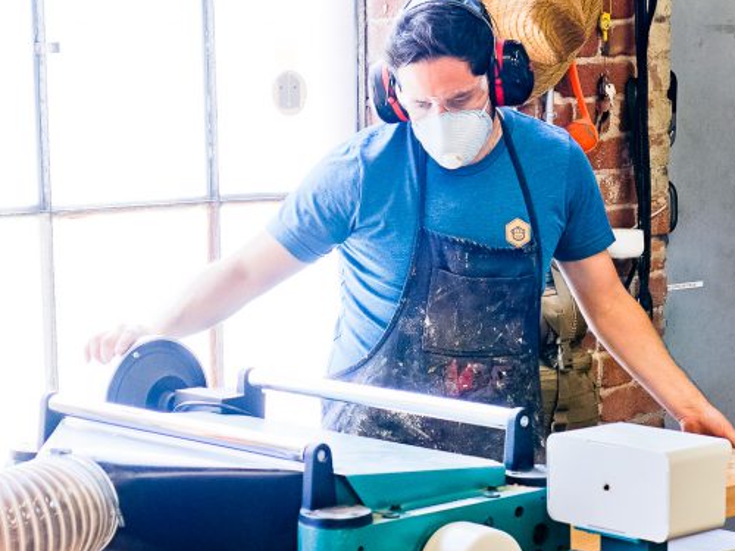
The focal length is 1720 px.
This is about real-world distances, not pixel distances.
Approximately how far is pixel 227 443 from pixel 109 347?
1.89ft

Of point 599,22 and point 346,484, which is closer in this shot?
point 346,484

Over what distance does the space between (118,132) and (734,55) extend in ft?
5.12

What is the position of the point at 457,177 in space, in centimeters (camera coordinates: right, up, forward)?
(15, 16, 284)

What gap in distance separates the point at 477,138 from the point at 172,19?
646 mm

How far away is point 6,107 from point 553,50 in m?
0.97

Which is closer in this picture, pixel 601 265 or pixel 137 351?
pixel 137 351

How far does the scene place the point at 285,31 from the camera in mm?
3249

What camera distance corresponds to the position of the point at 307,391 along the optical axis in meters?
2.16

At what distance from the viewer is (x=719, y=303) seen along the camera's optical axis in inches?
155

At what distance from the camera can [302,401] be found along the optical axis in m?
3.38

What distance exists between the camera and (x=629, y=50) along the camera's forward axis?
3.58 metres

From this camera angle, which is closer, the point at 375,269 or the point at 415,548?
the point at 415,548

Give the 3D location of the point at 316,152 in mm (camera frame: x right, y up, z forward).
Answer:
(-96, 237, 3336)

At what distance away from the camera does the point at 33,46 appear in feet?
9.55

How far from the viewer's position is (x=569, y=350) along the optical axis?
10.9 feet

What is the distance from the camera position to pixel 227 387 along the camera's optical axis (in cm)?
322

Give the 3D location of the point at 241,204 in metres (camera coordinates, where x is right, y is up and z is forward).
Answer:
(-0.23, 0.13, 3.22)

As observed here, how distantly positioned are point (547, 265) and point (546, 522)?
1.08 meters

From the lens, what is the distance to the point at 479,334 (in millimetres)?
2838

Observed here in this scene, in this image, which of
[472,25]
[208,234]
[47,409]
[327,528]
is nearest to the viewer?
[327,528]

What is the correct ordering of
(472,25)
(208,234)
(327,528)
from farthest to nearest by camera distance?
(208,234) > (472,25) > (327,528)

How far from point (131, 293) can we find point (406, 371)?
0.56 meters
